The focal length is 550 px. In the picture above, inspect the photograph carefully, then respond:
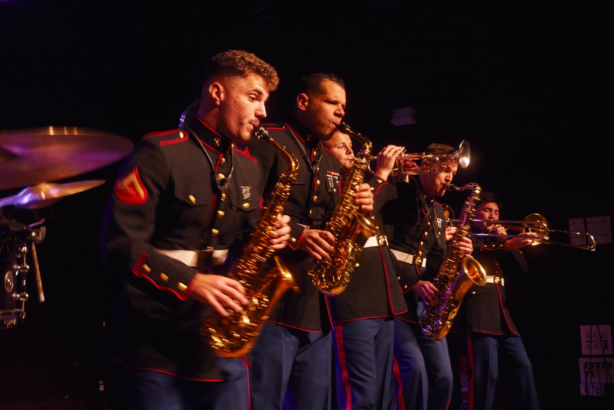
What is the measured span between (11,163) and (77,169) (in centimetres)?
21

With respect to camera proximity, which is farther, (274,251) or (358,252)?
(358,252)

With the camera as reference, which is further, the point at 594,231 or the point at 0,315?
the point at 594,231

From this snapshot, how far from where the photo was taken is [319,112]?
11.4 ft

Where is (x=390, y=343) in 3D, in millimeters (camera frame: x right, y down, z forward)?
(547, 908, 3637)

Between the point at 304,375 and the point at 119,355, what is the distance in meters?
1.17

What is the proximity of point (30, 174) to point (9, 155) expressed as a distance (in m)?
0.13

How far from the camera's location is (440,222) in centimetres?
519

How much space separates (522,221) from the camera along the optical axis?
5.67m

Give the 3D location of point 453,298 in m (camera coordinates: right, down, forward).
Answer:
(1.36, 0.87, 5.14)

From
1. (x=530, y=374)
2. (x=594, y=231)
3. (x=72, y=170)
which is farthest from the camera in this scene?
(x=594, y=231)

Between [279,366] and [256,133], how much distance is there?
1191 millimetres

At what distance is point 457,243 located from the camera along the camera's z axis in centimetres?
533

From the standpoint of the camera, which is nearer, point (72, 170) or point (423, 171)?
point (72, 170)

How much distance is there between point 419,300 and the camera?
17.9 ft

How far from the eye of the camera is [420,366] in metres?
4.28

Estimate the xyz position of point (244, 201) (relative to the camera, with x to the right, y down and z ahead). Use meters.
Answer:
(-0.28, -0.02, 2.45)

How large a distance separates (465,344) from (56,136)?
484 cm

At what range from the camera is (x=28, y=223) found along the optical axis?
2084 millimetres

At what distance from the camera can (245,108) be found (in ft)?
8.21

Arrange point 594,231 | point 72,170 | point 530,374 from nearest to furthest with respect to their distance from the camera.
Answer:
point 72,170, point 530,374, point 594,231

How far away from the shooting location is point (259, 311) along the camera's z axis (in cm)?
252

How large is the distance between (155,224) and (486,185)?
5655 mm
